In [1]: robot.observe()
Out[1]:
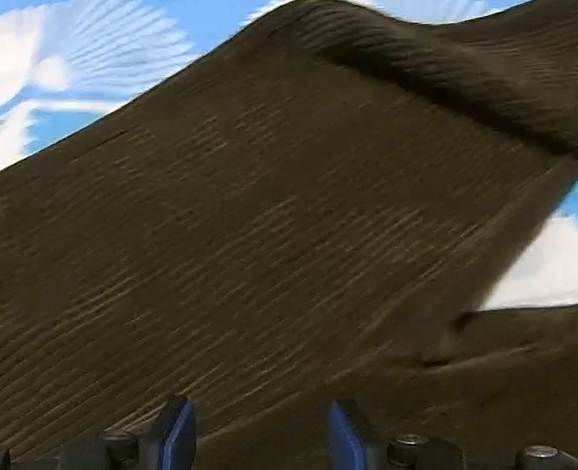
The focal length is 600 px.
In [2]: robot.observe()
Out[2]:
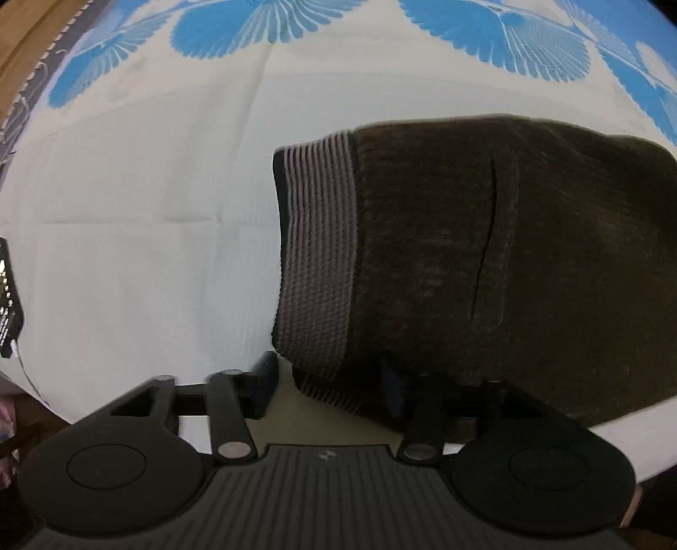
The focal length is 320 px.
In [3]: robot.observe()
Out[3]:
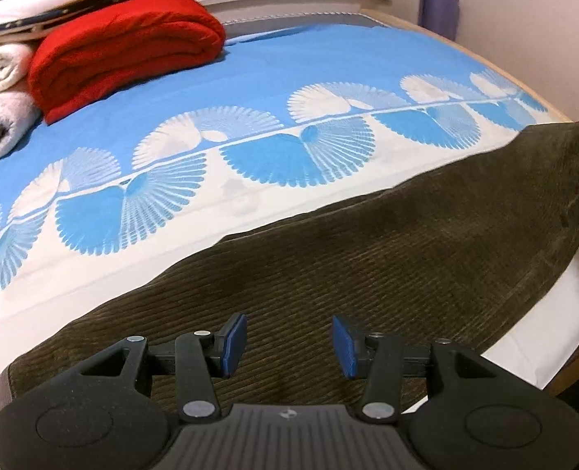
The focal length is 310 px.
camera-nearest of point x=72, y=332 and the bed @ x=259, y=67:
point x=72, y=332
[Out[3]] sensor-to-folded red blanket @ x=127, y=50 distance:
602mm
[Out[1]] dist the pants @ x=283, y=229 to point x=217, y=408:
102mm
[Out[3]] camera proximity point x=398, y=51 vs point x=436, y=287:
point x=436, y=287
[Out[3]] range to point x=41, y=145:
554mm
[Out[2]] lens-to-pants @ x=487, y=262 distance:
144mm
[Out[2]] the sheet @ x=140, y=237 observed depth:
219mm
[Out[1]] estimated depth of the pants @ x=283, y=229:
316mm
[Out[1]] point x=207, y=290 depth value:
296mm
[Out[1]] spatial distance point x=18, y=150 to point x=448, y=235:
287mm
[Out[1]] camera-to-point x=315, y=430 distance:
260mm
